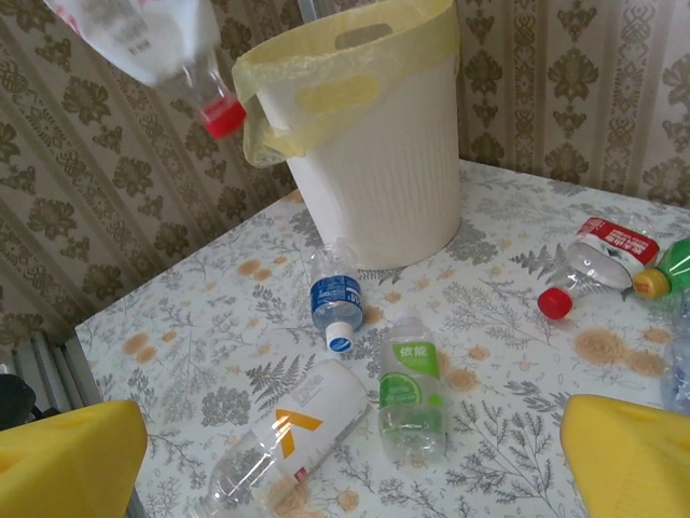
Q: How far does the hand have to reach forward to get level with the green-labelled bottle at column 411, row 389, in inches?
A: 8.8 in
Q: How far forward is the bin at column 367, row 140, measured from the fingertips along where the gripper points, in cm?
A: 40.6 cm
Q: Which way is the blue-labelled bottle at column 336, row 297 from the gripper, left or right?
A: Left
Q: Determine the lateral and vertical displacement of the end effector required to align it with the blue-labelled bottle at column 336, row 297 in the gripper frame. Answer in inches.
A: 0.5 in to the left, 7.0 in down
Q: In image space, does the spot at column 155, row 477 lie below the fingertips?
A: Yes
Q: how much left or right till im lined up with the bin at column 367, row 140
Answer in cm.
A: 2.3 cm to the right
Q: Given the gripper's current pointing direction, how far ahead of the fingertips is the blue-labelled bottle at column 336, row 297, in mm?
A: 359 mm
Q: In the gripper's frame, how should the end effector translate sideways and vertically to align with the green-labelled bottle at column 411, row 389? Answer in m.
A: 0.057 m to the right, 0.194 m down
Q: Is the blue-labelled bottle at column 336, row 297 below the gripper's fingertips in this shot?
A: No
